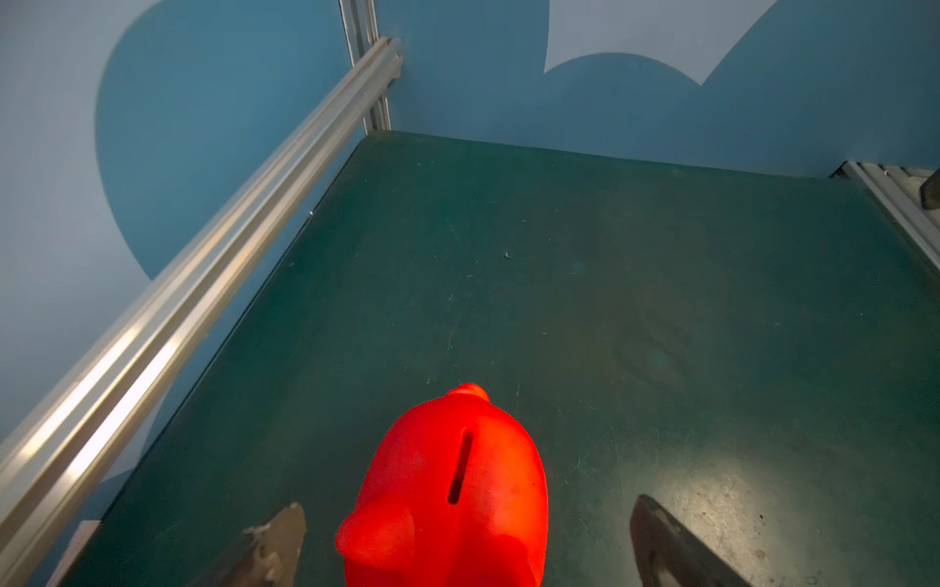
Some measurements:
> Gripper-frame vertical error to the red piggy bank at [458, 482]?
down: 4.2 cm
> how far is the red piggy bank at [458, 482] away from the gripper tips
5.3 cm
